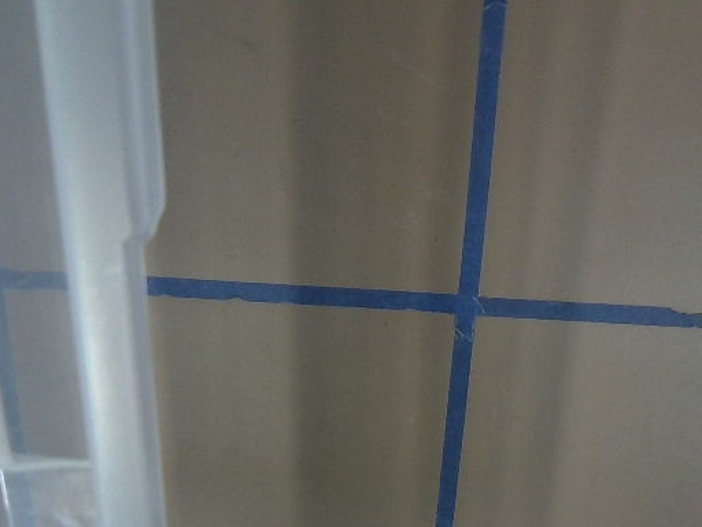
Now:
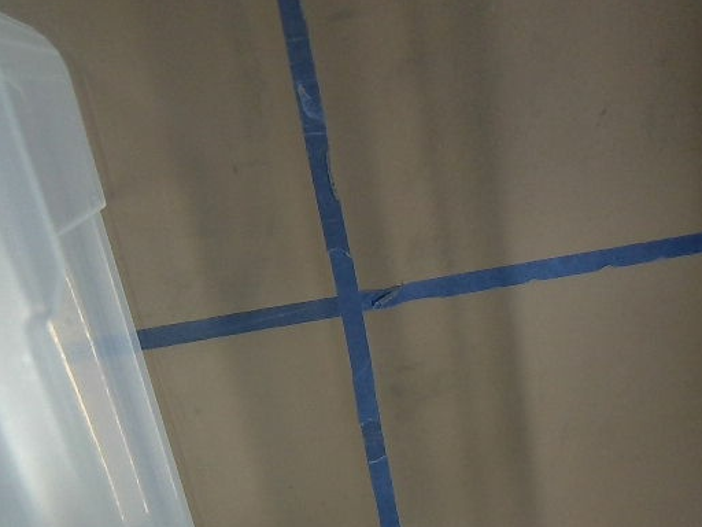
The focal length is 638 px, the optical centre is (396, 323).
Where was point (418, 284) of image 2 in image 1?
[55, 275]
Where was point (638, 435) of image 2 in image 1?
[263, 464]
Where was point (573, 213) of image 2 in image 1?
[205, 242]
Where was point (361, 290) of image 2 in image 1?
[1, 268]
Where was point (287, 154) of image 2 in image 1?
out of view
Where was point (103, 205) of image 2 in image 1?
out of view
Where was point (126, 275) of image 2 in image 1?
out of view
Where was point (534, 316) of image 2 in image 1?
[164, 329]
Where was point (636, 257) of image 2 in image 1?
[264, 296]
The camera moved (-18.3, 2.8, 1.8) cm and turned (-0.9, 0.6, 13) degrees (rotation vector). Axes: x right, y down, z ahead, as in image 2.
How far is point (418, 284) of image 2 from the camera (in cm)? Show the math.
In image 1: (55, 275)
Lens distortion: small
Corrected for the turn = (55, 275) rotated by (0.9, -0.6, -13) degrees = (43, 344)
Disparity in x = 43 - 418 = -375 px
Pixels from centre = 43 - 396 = -353 px
Depth = (focal length × move right - pixels from centre × move ahead) / disparity = (638 × (-18.3) - (-353) × 1.8) / (-375) = (-11675.4 - (-635.4)) / (-375) = -11040 / (-375) = 29.4 cm
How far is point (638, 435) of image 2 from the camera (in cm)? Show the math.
In image 1: (263, 464)
Lens distortion: small
Corrected for the turn = (263, 464) rotated by (0.9, -0.6, -13) degrees = (291, 481)
Disparity in x = 291 - 638 = -347 px
Pixels from centre = 291 - 396 = -105 px
Depth = (focal length × move right - pixels from centre × move ahead) / disparity = (638 × (-18.3) - (-105) × 1.8) / (-347) = (-11675.4 - (-189)) / (-347) = -11486.4 / (-347) = 33.1 cm
